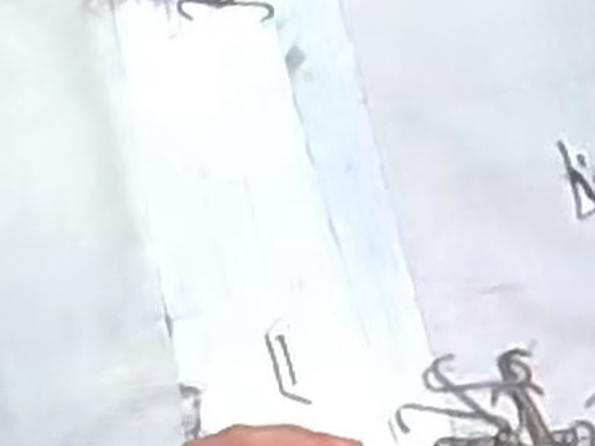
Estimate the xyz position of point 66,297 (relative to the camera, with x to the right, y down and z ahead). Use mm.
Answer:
(-97, 32, 478)

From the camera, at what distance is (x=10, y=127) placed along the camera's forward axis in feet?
1.643

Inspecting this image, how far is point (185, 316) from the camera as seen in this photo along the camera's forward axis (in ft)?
1.589

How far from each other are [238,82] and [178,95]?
1.11 inches

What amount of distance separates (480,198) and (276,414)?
0.134 metres

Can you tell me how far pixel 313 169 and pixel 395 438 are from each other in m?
0.121

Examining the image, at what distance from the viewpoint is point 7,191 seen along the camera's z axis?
1.605 feet

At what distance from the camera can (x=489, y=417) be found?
489 mm

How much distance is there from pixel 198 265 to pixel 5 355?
0.298ft

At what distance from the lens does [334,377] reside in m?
0.485

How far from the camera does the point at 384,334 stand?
19.52 inches

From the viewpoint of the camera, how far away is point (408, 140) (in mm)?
531

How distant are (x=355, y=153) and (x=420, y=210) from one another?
38 mm

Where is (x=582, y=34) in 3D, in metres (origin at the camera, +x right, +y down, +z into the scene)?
(0.128, -0.088, 0.568)

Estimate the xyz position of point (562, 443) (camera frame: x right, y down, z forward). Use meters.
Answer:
(0.101, 0.087, 0.490)

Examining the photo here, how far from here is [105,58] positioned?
522 mm

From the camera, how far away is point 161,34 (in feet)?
1.750
